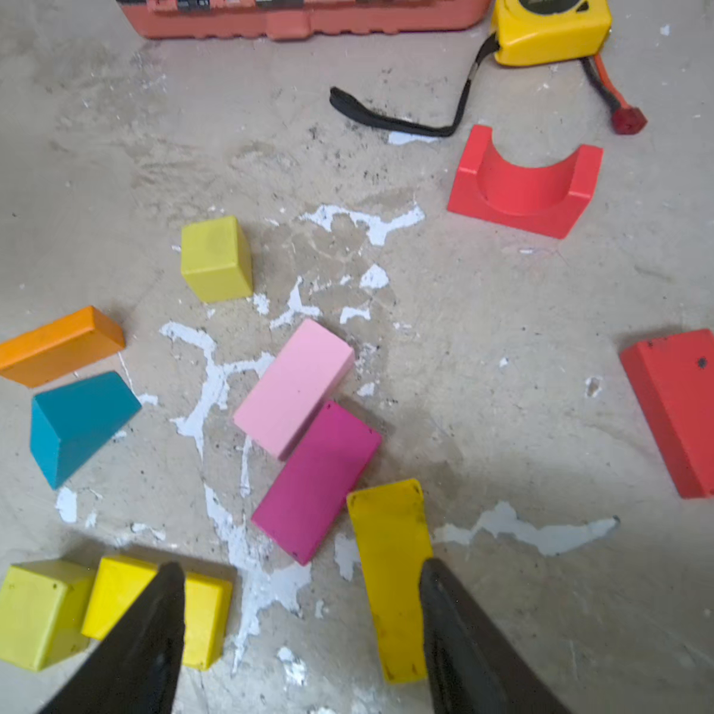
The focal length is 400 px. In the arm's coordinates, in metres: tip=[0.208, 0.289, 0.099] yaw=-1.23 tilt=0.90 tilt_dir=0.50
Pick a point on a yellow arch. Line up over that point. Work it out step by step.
Yellow arch: pixel (391, 557)
Where the gripper would land: (336, 566)
Offset right in the image ≈ 0.023 m
Offset up in the image ≈ 0.004 m
Image right, in the arm's axes = (cos(yaw), sin(yaw)) = (cos(-1.23), sin(-1.23)) = (0.334, -0.942)
Image up, in the arm's axes = (-sin(yaw), cos(yaw)) = (0.942, 0.334)
Move = offset right · image right + offset up · image up = 0.023 · (0.334, -0.942) + 0.004 · (0.942, 0.334) = (0.011, -0.020) m
Target = tip + move = (0.208, 0.289) + (0.011, -0.020) = (0.219, 0.269) m
Length of the move = √(0.011² + (-0.020)²) = 0.023 m
Lined up before the move (within 0.02 m)? 0.023 ≥ 0.02, so no
